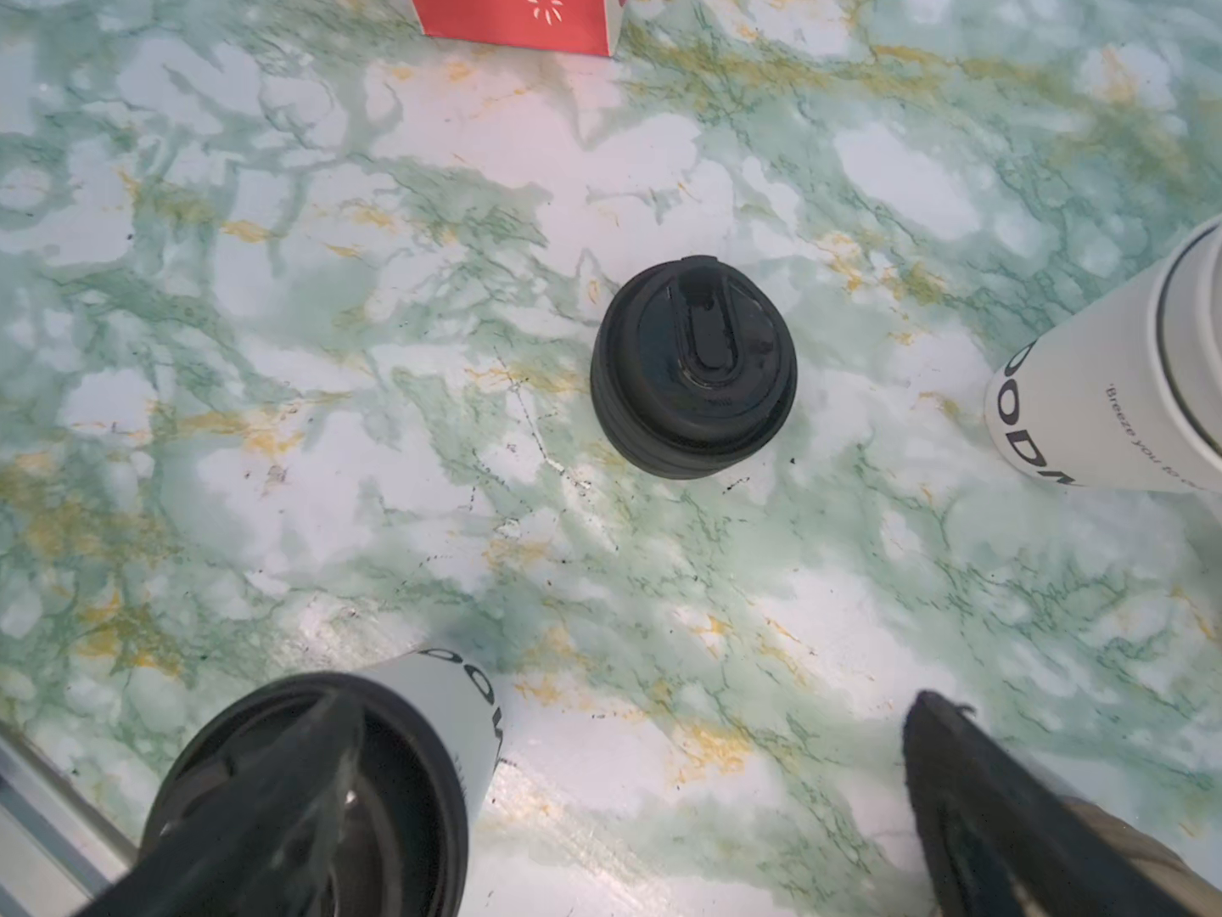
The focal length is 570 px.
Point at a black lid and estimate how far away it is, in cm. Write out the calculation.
Position in the image: (692, 379)
Opposite edges: (647, 270), (732, 464)
Apparent size = sqrt((732 - 647)**2 + (464 - 270)**2) = 212 px
Real size ~ 8.3 cm
Distance from the camera = focal length * real size / apparent size = 570 * 8.3 / 212 = 22.3 cm
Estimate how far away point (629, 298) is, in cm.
24.5
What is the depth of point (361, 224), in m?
0.308
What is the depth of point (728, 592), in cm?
26.9
